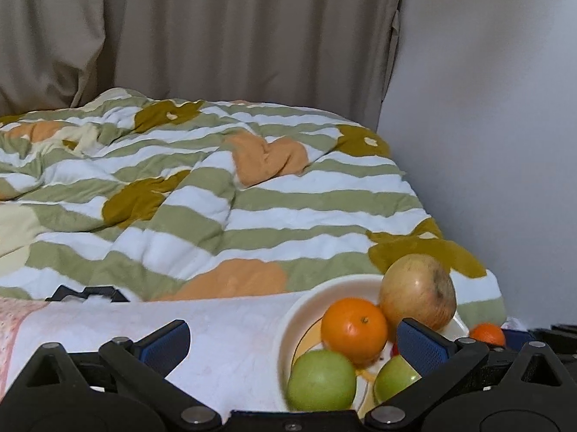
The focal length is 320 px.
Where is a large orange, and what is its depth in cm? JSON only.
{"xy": [354, 329], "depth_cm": 25.2}
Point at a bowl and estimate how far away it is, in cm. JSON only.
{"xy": [299, 335], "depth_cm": 27.4}
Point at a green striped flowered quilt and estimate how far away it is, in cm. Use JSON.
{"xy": [148, 198], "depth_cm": 61.5}
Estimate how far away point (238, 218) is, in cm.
68.0
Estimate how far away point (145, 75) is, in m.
1.03
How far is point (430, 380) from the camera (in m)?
0.07
